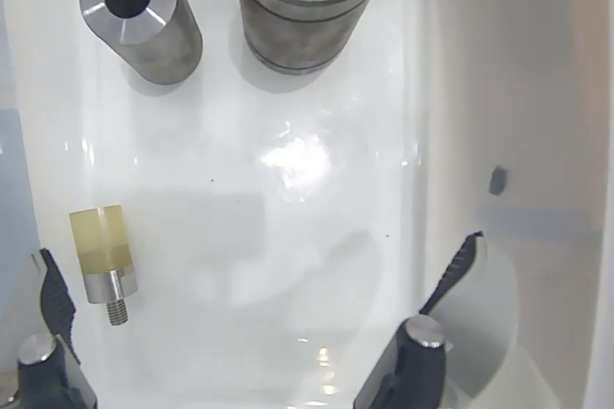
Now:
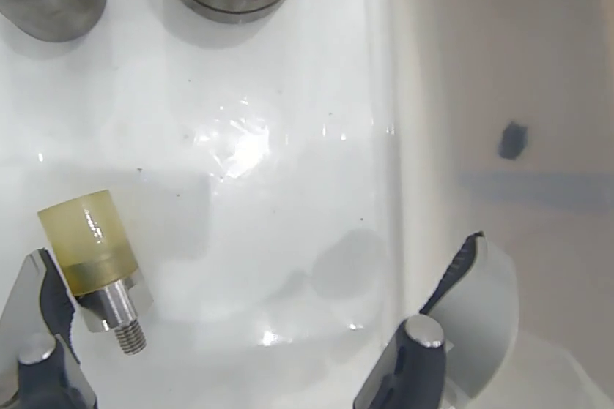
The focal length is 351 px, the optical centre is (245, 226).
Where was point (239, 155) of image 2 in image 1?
[290, 175]
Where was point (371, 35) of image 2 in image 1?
[406, 85]
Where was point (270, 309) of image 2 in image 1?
[304, 301]
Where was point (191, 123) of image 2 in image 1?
[255, 148]
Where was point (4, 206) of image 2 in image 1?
[116, 198]
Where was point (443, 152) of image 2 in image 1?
[460, 185]
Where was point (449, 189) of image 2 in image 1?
[463, 217]
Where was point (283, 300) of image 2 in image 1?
[313, 294]
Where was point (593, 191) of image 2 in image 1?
[555, 225]
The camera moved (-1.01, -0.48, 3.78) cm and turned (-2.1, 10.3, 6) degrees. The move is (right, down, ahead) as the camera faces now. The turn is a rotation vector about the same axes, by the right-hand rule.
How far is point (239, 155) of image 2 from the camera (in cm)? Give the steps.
Match in image 1: (290, 175)
Lens distortion: small
Corrected for the turn = (290, 175) rotated by (2.1, -10.3, -6) degrees = (221, 161)
Shift in x = 221 - 239 = -18 px
Pixels from centre = 221 - 245 = -24 px
Depth = (focal length * move right - pixels from centre * move ahead) / shift = (351 * (-1.01) - (-24) * 3.78) / (-18) = (-354.51 - (-90.72)) / (-18) = -263.79 / (-18) = 14.7 cm
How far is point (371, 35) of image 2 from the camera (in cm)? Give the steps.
Match in image 1: (406, 85)
Lens distortion: small
Corrected for the turn = (406, 85) rotated by (2.1, -10.3, -6) degrees = (322, 66)
Shift in x = 322 - 371 = -49 px
Pixels from centre = 322 - 245 = 77 px
Depth = (focal length * move right - pixels from centre * move ahead) / shift = (351 * (-1.01) - 77 * 3.78) / (-49) = (-354.51 - 291.06) / (-49) = -645.57 / (-49) = 13.2 cm
